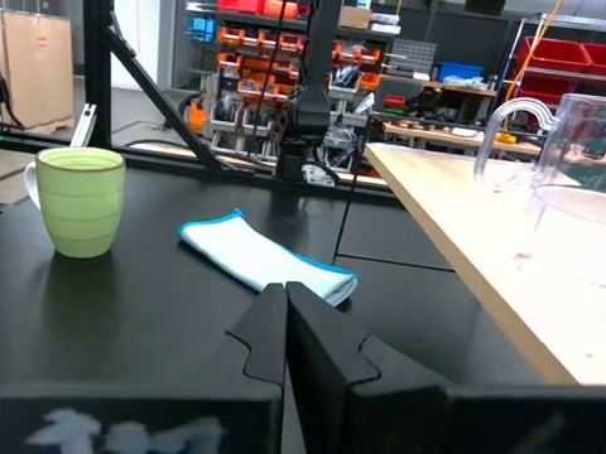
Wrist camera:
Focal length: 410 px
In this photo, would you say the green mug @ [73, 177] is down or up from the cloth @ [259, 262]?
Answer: up
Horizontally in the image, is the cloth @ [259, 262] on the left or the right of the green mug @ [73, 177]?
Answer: right
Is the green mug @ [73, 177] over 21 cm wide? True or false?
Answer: false
